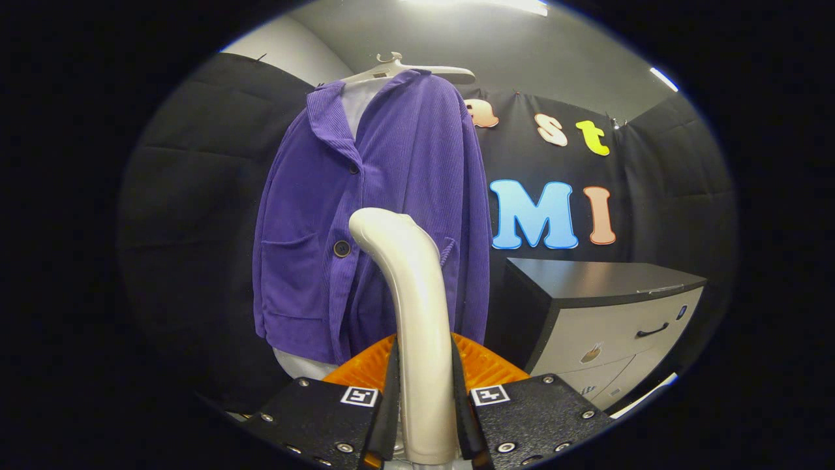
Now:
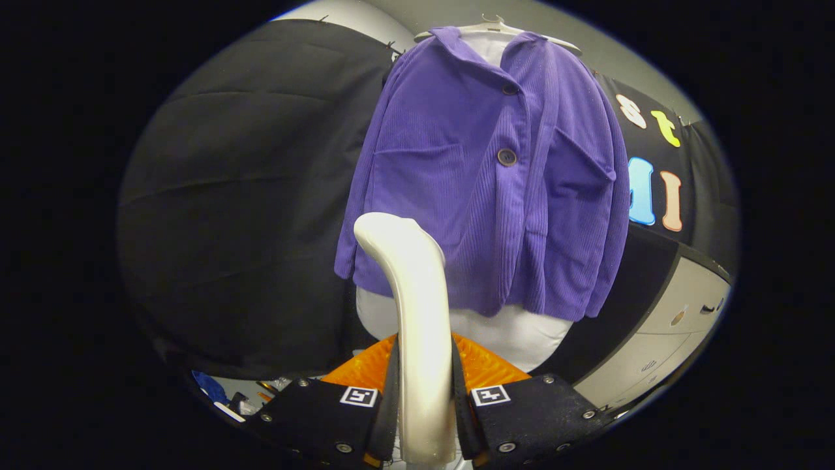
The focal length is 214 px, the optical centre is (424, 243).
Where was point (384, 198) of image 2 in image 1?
[271, 281]
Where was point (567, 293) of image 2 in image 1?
hidden
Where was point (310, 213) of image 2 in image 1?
[242, 273]
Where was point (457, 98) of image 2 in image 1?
[314, 186]
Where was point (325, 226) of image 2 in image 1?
hidden
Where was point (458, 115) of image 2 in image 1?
[314, 204]
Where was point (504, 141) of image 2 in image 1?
[339, 233]
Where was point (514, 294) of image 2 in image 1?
hidden
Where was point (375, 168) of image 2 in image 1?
[263, 255]
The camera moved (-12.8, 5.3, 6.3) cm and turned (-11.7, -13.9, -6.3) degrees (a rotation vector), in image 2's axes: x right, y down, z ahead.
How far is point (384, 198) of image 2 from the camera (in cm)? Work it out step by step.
Same point in image 1: (271, 281)
Lens distortion: too large to triangulate
Estimated depth ≈ 28.1 cm
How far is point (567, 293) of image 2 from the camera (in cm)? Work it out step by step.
Same point in image 1: hidden, so can't triangulate
Estimated depth ≈ 21.1 cm
